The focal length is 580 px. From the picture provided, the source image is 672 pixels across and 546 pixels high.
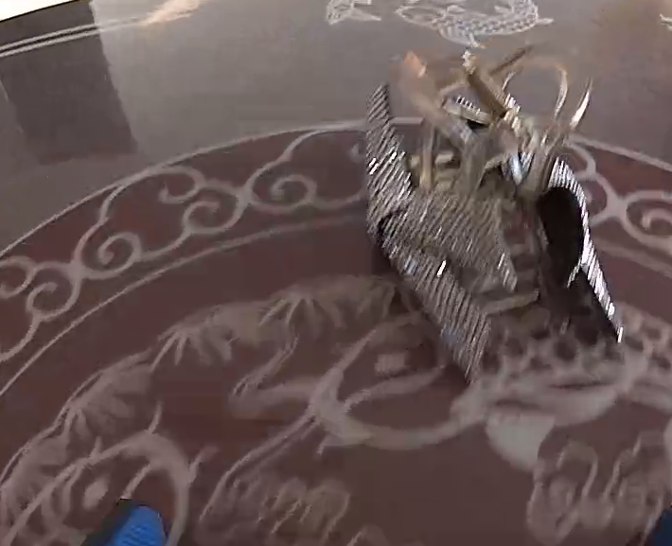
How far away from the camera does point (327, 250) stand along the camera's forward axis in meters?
0.167

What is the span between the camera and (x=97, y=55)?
28.5cm

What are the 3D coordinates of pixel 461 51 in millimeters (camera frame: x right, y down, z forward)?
(53, -99, 242)

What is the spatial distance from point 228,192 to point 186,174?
0.070 ft

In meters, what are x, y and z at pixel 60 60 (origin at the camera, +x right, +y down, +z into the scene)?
(-0.158, -0.123, 0.291)

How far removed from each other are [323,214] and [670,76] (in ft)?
0.585

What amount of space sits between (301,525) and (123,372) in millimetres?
64

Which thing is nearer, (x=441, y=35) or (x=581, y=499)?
(x=581, y=499)

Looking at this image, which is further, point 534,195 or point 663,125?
point 663,125

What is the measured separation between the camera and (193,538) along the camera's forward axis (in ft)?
0.377

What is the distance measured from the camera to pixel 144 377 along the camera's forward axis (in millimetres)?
145

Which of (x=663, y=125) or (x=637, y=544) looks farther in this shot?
(x=663, y=125)

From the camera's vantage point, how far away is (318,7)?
0.947 feet

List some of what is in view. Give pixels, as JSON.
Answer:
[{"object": "round dark glass table", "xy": [42, 215]}]

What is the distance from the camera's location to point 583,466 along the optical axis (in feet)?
0.380

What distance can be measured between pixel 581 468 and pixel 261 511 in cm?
7.1

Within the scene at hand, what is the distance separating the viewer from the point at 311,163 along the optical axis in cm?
19.5

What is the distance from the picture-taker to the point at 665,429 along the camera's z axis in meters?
0.119
